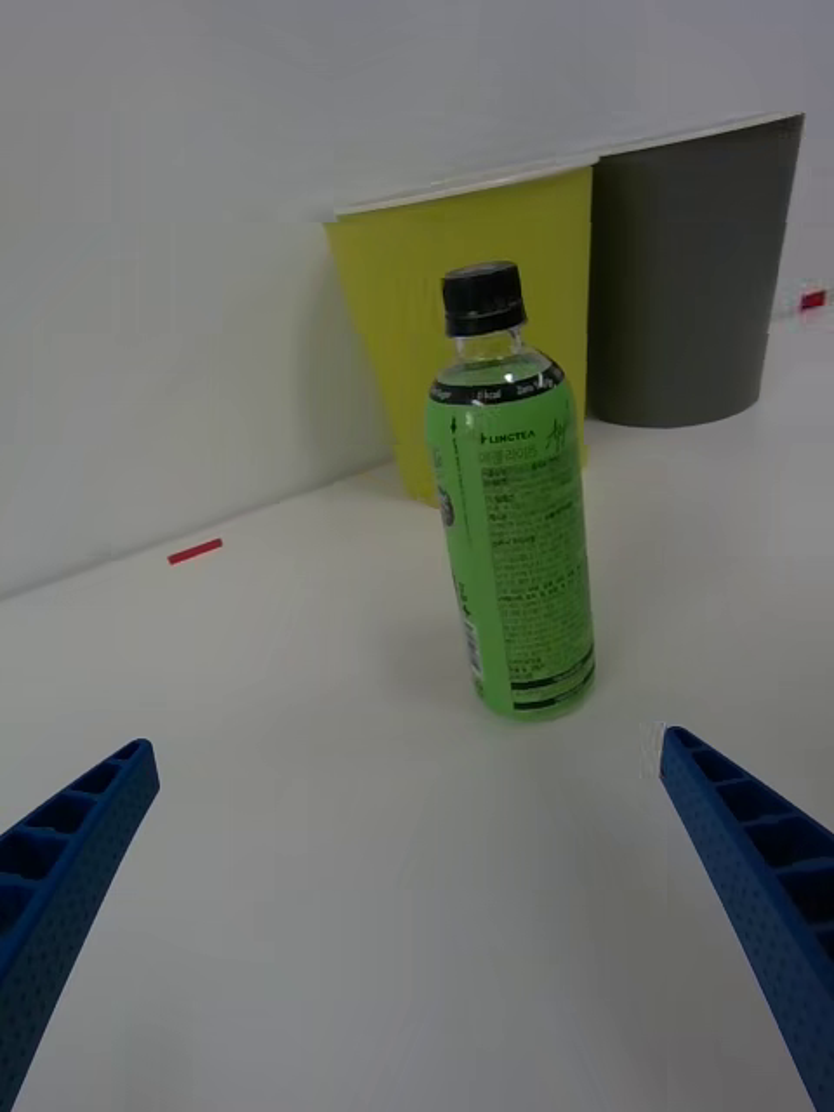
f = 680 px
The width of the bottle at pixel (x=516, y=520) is 6.0 centimetres.
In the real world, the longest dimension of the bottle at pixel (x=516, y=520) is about 20.3 centimetres.
